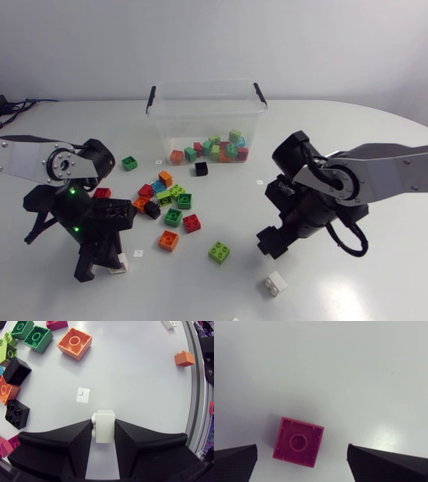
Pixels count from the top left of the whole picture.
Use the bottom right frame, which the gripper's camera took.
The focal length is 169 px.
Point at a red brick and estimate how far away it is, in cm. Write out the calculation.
Pixel: (298, 440)
Opposite edges: (292, 462), (303, 421)
Apparent size = √((303 - 292)² + (462 - 421)²) = 42 px
Real size ≈ 3.3 cm
Depth = focal length × real size / apparent size = 169 × 3.3 / 42 = 13.3 cm
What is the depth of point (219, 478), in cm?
6.3
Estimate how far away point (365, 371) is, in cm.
14.8
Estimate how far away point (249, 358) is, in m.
0.147
